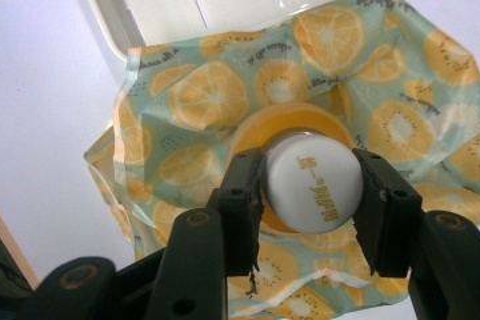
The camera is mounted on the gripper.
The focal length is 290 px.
Prompt: How wide does the hand have to open to take the white cap at <314, 183>? Use metres. Digits only.
Response: 0.031

Prompt: Which sits in front relative to the camera, the white cap at <314, 183> or the lemon-print cloth at <359, 58>?
Response: white cap

Prompt: What's the as-the-crow-flies distance from the lemon-print cloth at <359, 58> to the white cap at <314, 183>? Use metres. Digits only.
Response: 0.147

